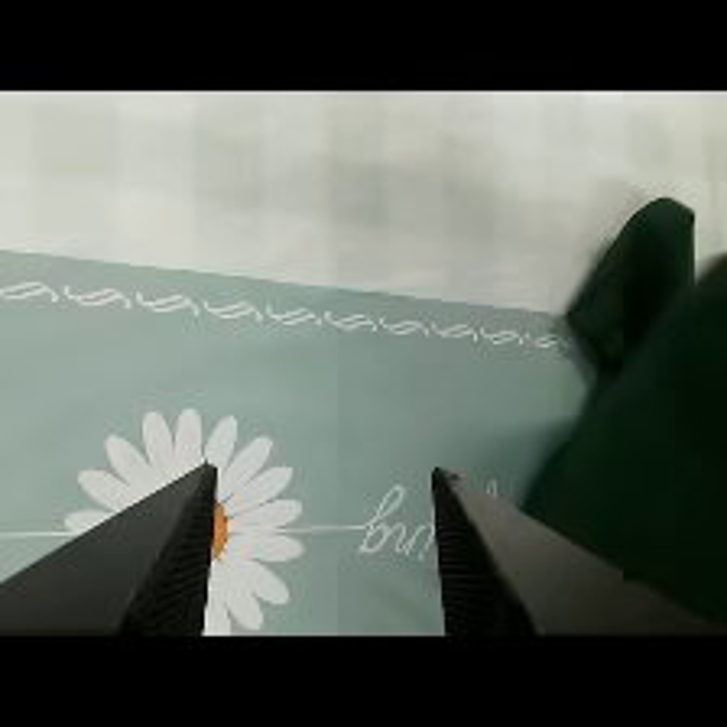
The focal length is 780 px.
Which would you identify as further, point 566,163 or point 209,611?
point 566,163

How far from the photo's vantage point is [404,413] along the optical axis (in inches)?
17.69

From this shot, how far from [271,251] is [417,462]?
14.5 cm

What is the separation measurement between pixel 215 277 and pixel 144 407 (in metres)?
0.079

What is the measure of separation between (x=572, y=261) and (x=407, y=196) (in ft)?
0.424

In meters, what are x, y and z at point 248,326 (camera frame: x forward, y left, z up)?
(0.417, 0.048, 0.027)

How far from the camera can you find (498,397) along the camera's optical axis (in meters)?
0.479

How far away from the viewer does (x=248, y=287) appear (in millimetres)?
420

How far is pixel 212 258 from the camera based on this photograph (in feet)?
1.357

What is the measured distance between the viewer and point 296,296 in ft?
1.416

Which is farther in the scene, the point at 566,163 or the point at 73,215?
the point at 566,163

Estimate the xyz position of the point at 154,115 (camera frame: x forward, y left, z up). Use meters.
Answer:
(0.410, 0.097, 0.138)

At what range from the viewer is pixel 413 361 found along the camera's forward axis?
457 millimetres

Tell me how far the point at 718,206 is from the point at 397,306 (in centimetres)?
30.1

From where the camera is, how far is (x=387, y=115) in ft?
1.552

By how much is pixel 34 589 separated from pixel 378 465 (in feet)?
1.197

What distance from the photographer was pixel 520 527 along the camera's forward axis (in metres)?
0.098

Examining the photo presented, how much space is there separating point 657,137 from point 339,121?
0.260 m

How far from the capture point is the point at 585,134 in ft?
1.773

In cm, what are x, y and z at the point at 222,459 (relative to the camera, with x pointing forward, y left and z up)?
(40.0, 6.0, -4.3)
